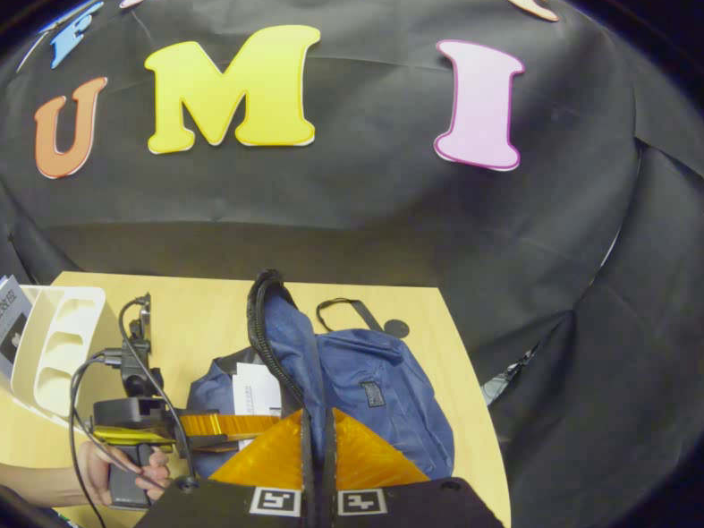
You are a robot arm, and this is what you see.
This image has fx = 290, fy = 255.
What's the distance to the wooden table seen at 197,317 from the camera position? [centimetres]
Around 58.0 centimetres.
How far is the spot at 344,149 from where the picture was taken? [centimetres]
Its depth is about 51.6 centimetres.
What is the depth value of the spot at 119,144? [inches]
The depth is 18.5 inches.
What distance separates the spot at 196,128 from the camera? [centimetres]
47.8 centimetres.
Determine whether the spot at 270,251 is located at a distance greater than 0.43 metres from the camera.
Yes
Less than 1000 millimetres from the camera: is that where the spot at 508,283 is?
Yes
